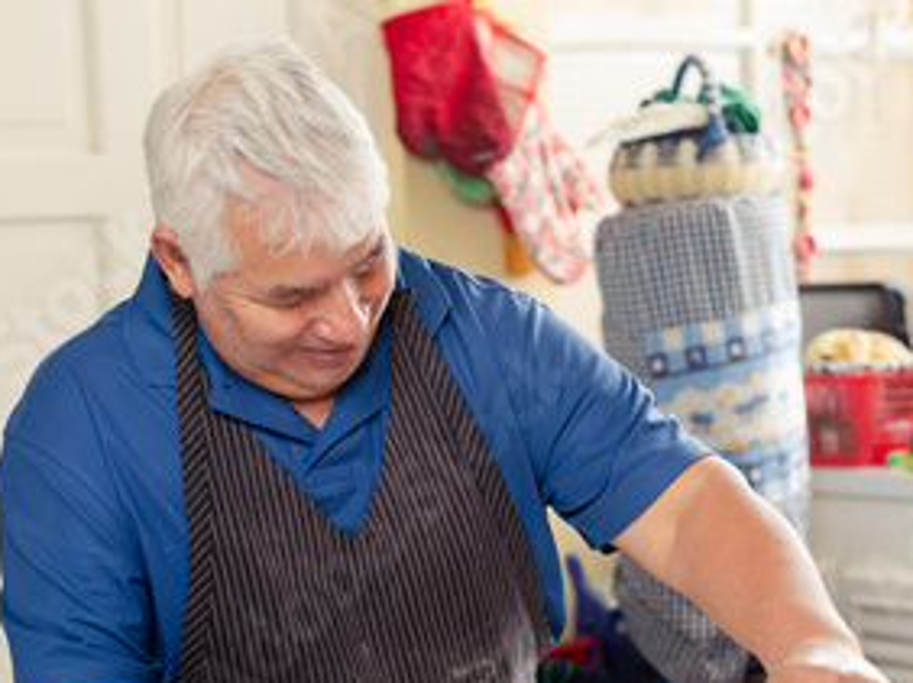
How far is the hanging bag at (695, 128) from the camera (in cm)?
357.2
